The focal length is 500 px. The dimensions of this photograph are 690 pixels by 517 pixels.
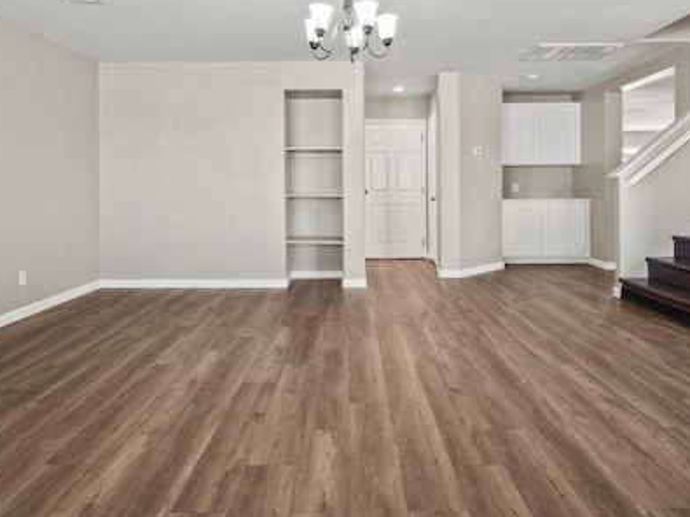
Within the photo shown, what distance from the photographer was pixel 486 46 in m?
5.05

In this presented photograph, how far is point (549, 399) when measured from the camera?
9.17ft

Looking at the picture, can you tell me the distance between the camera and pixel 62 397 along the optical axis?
2900 mm

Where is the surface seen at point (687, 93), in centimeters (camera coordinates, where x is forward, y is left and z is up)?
(519, -367, 178)

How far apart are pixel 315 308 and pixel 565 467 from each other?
310 centimetres

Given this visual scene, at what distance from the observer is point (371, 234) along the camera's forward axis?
8.07m

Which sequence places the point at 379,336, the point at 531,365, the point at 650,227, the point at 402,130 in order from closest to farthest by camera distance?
the point at 531,365 < the point at 379,336 < the point at 650,227 < the point at 402,130

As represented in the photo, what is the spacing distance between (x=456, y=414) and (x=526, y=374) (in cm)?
76

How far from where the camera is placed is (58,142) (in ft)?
16.3

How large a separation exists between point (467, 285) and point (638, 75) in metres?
3.39

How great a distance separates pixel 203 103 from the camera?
571 cm

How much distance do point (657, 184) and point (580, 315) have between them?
1.89 metres

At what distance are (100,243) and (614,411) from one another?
5440 mm

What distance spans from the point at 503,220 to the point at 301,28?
435 cm

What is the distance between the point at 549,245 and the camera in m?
7.46

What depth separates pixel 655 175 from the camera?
17.1 feet

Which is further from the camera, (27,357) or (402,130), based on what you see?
(402,130)

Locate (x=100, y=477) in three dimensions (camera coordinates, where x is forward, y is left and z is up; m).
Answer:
(2.12, 0.96, -0.85)

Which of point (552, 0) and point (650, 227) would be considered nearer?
point (552, 0)

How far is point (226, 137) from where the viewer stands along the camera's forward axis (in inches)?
227

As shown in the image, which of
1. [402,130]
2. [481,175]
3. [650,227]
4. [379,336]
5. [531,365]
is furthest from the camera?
[402,130]

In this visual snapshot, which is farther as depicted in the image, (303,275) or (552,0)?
(303,275)

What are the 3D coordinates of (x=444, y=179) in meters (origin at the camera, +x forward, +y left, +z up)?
(6.36, -1.28, 1.04)
